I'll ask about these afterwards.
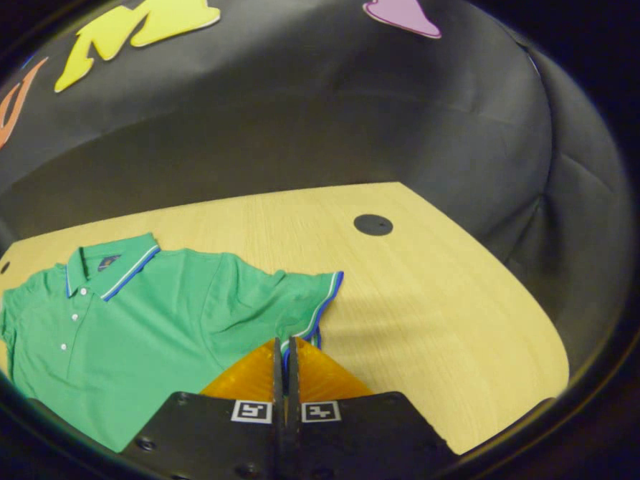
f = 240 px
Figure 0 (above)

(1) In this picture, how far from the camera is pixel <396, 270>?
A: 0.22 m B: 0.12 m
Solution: A
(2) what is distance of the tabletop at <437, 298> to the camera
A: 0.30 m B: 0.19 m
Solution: B
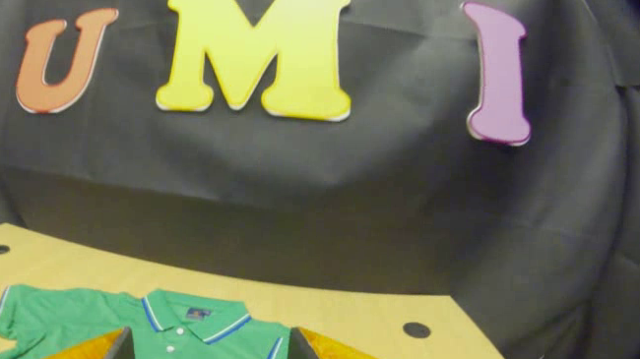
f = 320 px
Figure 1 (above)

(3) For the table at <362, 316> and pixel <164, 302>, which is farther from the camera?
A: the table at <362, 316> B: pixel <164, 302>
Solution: A
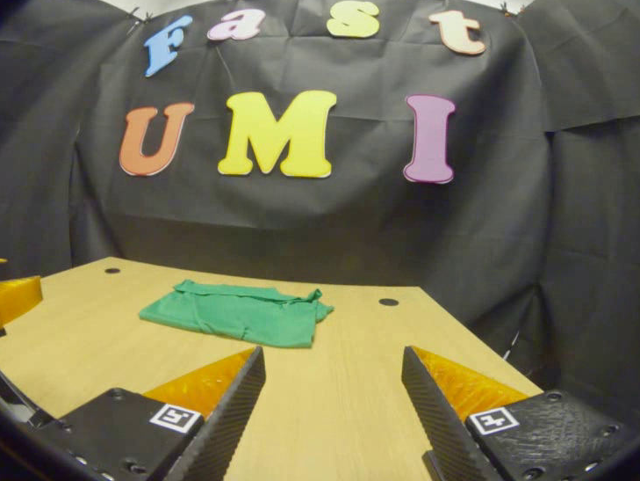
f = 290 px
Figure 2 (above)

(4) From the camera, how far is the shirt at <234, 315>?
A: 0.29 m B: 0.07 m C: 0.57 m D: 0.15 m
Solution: C
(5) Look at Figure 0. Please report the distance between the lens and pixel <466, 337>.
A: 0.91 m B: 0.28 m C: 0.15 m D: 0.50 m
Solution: C
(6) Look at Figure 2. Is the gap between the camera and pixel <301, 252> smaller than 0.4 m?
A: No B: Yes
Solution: A
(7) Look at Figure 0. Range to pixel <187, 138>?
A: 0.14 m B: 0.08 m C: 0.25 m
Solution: C
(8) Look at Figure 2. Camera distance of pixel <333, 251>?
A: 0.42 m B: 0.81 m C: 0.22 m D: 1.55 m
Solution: B
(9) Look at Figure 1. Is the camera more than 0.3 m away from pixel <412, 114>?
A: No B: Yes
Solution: B
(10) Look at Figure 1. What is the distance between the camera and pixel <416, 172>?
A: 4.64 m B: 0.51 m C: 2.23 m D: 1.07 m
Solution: B
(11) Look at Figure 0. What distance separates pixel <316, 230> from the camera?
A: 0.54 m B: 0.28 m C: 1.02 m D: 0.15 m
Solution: B
